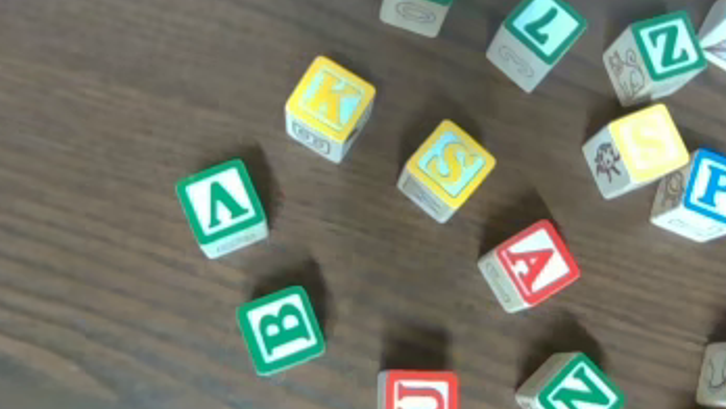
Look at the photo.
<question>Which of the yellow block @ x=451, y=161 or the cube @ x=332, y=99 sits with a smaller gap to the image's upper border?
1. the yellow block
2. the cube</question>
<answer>2.</answer>
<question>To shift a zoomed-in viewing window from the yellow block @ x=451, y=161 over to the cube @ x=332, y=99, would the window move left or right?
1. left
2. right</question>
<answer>1.</answer>
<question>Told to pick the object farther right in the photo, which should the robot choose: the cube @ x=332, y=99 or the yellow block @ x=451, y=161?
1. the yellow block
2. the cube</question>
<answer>1.</answer>
